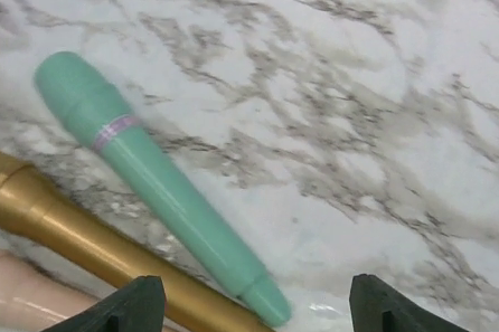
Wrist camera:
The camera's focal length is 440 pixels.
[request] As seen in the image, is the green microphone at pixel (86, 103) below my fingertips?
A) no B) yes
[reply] A) no
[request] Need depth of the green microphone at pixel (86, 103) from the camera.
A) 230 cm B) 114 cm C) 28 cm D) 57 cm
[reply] C) 28 cm
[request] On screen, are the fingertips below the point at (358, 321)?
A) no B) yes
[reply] A) no
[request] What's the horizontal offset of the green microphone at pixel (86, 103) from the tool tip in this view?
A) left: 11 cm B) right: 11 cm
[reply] A) left: 11 cm
